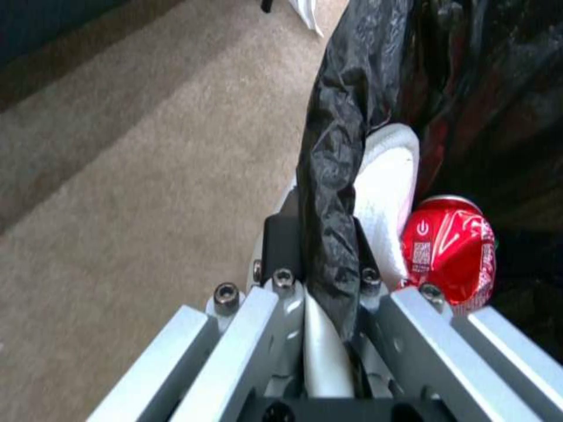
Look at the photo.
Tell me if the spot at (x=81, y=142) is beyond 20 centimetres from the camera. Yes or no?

Yes

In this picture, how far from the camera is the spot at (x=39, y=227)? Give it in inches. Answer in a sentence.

The depth of the spot at (x=39, y=227) is 14.7 inches.

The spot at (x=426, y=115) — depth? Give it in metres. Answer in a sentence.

The spot at (x=426, y=115) appears at a camera distance of 0.176 metres.

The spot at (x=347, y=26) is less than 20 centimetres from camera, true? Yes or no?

Yes

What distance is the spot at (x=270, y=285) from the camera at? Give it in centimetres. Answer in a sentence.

The camera is separated from the spot at (x=270, y=285) by 9.9 centimetres.

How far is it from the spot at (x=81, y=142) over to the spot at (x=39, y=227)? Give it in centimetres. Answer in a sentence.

The actual distance between the spot at (x=81, y=142) and the spot at (x=39, y=227) is close to 11.2 centimetres.

